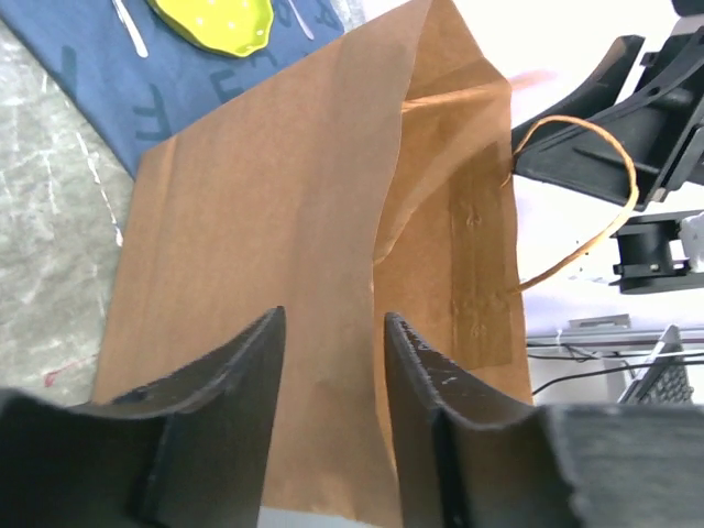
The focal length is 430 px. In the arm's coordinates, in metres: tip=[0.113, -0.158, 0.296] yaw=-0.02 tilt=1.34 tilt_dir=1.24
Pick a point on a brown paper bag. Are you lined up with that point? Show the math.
Brown paper bag: at (257, 206)
Going straight down, the gripper lands at: (37, 359)
Gap right in the picture ≈ 0.034 m
Gap up in the picture ≈ 0.082 m
Picture right, in the arm's axes = (cos(yaw), sin(yaw)) = (cos(-0.02), sin(-0.02)) = (1.000, -0.020)
Picture up, in the arm's axes = (-sin(yaw), cos(yaw)) = (0.020, 1.000)
Move = gap right × picture right + gap up × picture up = 0.034 × (1.000, -0.020) + 0.082 × (0.020, 1.000) = (0.036, 0.081) m
New position = tip + move = (0.113, -0.158) + (0.036, 0.081) = (0.149, -0.077) m
Length of the move = √(0.036² + 0.081²) = 0.089 m
Lined up (within 0.02 m)? 0.089 ≥ 0.02, so no
